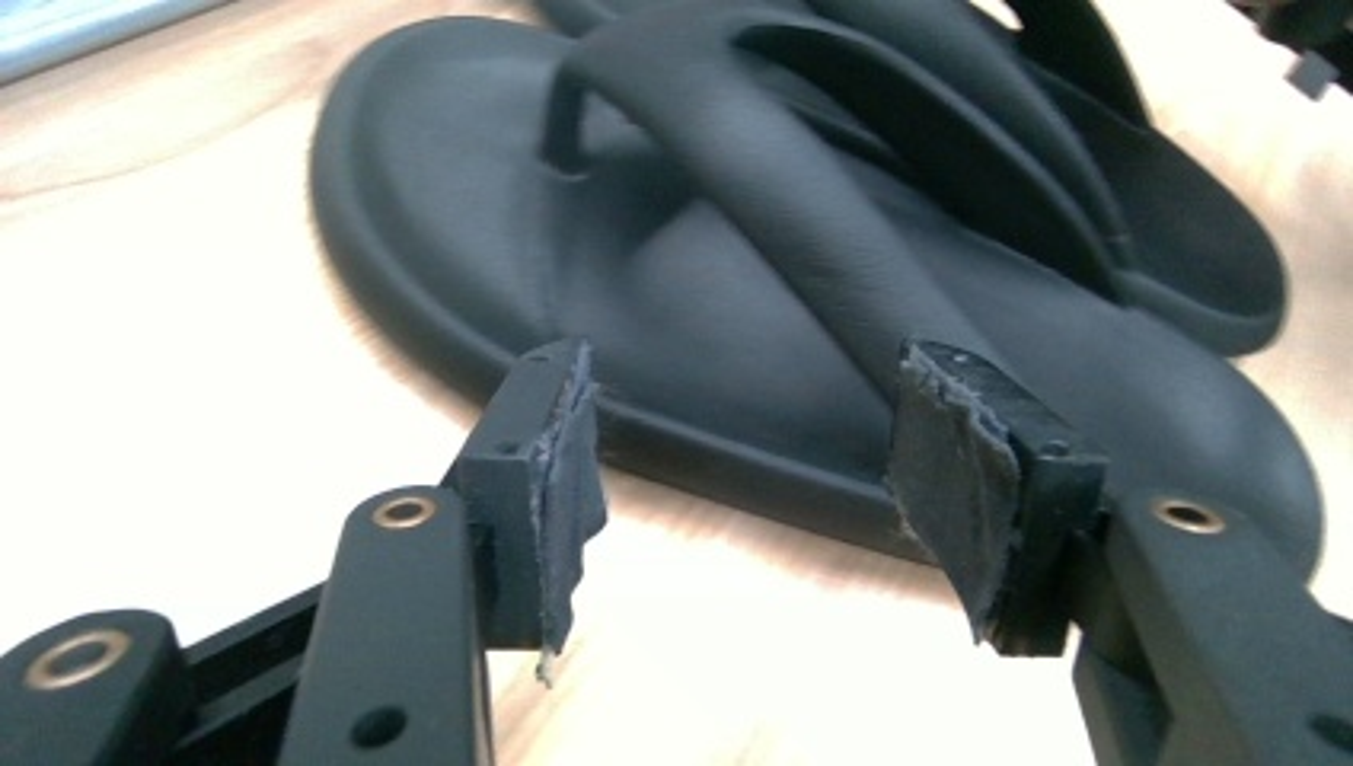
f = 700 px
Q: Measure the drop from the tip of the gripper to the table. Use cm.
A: 5.9 centimeters
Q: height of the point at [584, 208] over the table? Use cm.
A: 1.6 centimeters
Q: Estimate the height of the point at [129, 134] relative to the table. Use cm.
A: 0.0 centimeters
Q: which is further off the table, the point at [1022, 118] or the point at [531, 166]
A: the point at [1022, 118]
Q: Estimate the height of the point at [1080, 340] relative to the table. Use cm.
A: 1.8 centimeters
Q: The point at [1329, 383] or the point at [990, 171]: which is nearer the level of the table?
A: the point at [1329, 383]
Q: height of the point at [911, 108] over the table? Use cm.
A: 4.0 centimeters
